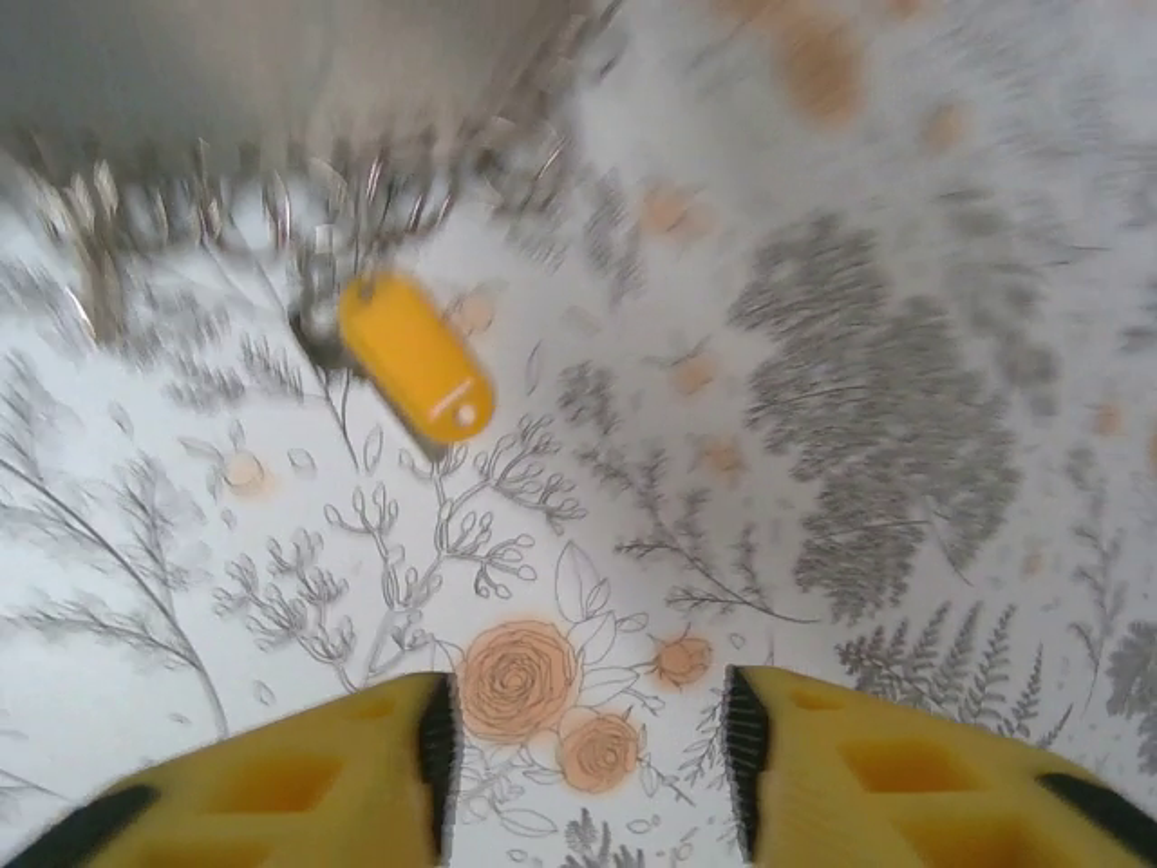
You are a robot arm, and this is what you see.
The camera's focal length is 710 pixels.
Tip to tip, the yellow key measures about 2.0 in.
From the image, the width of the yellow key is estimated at 0.9 in.
